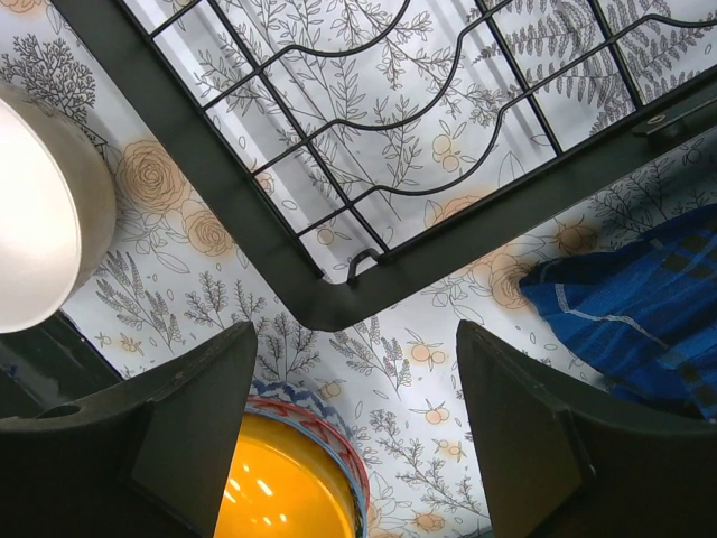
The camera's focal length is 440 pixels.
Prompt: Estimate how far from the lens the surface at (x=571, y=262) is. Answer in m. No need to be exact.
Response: 0.22 m

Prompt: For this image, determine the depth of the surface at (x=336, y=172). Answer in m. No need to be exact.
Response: 0.23 m

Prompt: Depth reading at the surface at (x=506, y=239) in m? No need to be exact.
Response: 0.18 m

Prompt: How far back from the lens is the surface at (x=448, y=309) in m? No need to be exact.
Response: 0.25 m

